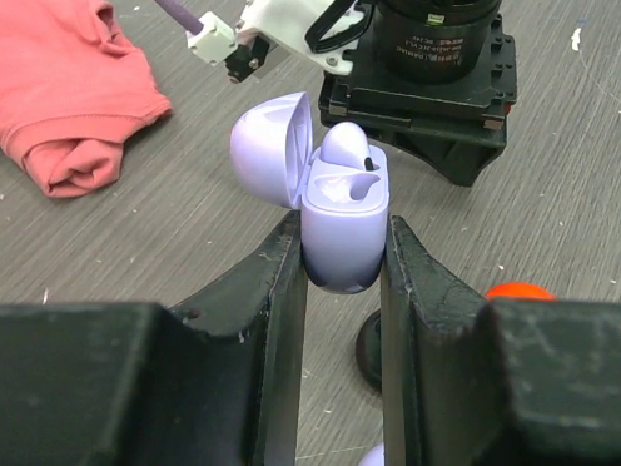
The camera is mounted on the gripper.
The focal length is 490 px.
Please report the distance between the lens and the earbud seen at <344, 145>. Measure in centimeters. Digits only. 12.9
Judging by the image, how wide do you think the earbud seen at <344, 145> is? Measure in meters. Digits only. 0.012
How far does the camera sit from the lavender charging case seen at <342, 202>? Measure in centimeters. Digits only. 11.0
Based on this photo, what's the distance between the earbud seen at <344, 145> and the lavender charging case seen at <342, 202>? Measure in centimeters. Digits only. 2.3
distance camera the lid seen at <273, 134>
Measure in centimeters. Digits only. 11.1
